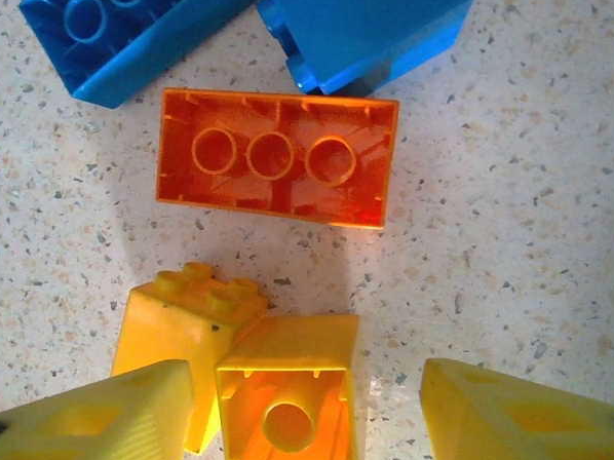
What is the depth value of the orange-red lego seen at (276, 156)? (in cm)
11.4 cm.
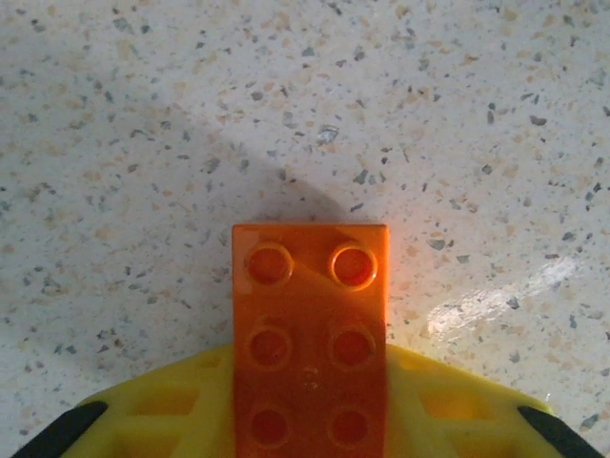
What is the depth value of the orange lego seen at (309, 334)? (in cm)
7.5 cm.
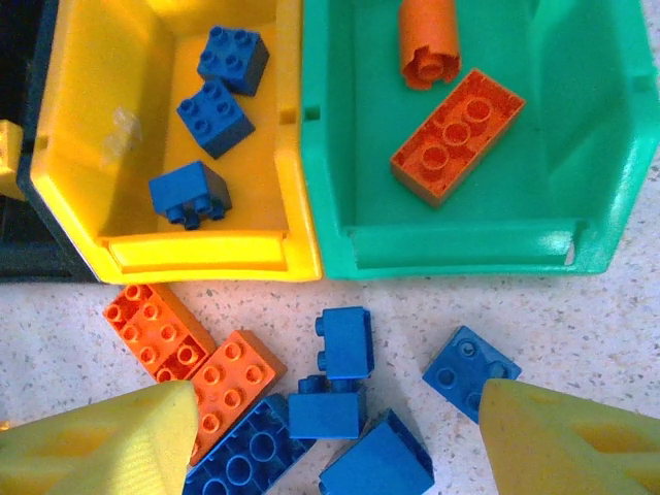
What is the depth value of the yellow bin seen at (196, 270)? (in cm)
19.8 cm.
